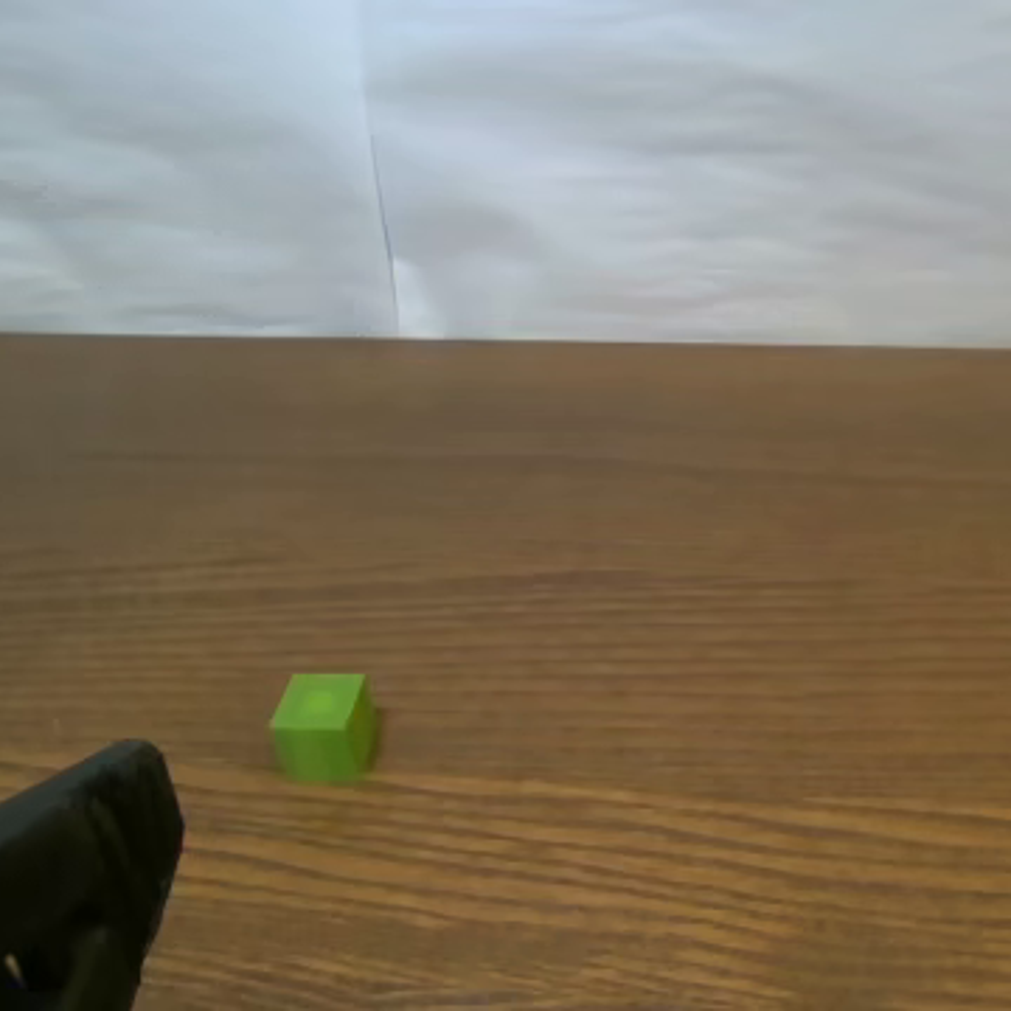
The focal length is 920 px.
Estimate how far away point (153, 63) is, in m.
0.58
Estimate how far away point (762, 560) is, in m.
0.42
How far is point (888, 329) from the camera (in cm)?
61.9
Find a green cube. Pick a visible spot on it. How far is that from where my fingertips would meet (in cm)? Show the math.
Where the fingertips would meet: pixel (621, 797), depth ~ 9.9 cm
Green cube: pixel (321, 725), depth ~ 30.5 cm
Forward = object depth - fingertip depth = 30.5 - 9.9 = 20.6 cm
Right of the fingertips ~ -9.9 cm
Down from the fingertips ~ 4.0 cm
Straight-line distance = sqrt(forward**2 + right**2 + down**2) = sqrt(20.6**2 + (-9.9)**2 + 4.0**2) = 23.2 cm
